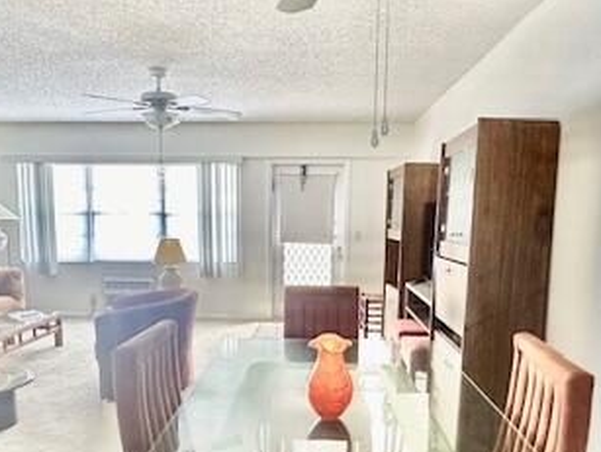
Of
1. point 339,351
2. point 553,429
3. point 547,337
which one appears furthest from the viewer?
point 547,337

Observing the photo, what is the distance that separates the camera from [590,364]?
2.12m

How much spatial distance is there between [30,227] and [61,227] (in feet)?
1.18

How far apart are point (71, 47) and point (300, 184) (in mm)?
3462

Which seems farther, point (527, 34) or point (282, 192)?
point (282, 192)

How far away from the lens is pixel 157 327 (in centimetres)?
192

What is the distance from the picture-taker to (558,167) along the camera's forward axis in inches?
97.2

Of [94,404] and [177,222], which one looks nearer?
[94,404]

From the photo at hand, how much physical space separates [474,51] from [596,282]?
1.99 m

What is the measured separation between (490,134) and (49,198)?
571cm

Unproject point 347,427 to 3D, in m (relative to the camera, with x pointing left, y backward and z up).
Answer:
(-0.16, -1.82, -0.72)

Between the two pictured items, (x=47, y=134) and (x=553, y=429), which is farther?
(x=47, y=134)

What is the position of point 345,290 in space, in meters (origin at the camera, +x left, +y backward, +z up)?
(-0.27, -3.27, -0.42)

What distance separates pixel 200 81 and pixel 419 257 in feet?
7.32

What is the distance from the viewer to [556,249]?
8.01 feet

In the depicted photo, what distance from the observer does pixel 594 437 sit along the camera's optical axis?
207 centimetres

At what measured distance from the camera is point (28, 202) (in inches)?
258

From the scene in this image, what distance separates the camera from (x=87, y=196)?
262 inches

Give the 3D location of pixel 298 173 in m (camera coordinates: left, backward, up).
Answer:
(0.04, -6.56, 0.60)

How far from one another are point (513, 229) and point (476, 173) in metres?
0.32

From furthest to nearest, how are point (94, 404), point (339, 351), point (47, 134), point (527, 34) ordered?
1. point (47, 134)
2. point (94, 404)
3. point (527, 34)
4. point (339, 351)

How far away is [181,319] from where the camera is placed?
11.2 feet

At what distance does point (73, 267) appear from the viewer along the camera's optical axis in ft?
21.7
